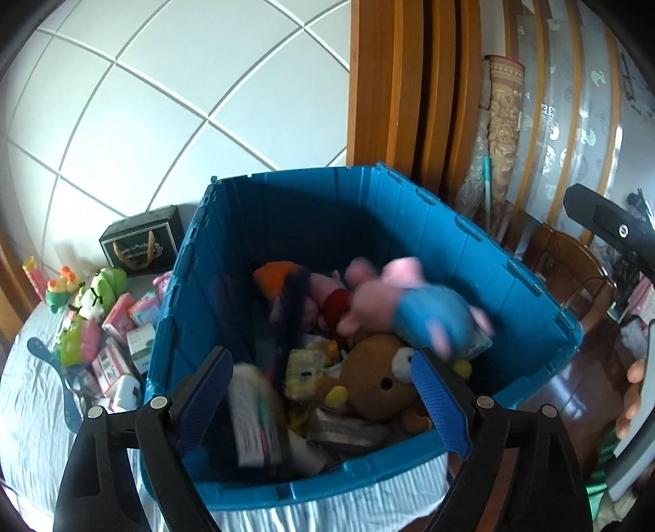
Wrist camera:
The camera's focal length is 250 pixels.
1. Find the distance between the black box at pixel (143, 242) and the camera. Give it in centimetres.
61.3 cm
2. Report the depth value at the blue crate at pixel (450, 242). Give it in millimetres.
356 mm
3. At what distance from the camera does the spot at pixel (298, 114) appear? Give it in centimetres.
66.4 cm
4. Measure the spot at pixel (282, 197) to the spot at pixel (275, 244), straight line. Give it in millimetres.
126 mm
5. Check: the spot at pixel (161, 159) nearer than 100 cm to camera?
yes
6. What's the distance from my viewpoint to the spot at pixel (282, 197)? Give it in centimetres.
55.8 cm
